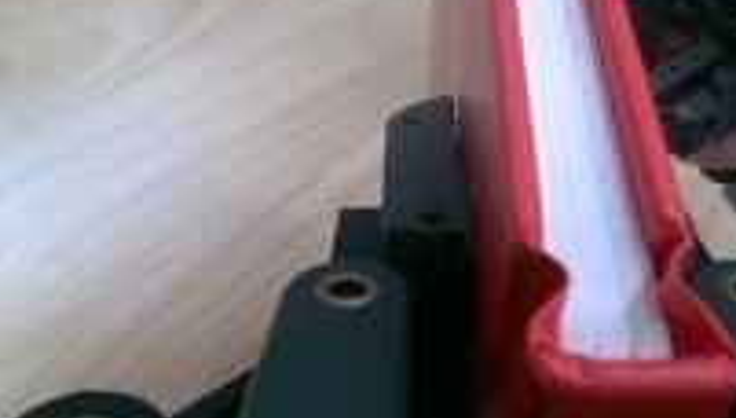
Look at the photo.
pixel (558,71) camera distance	7.7 cm
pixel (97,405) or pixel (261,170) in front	pixel (97,405)
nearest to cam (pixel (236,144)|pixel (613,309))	pixel (613,309)
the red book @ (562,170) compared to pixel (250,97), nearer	the red book @ (562,170)
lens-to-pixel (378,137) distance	38.3 cm
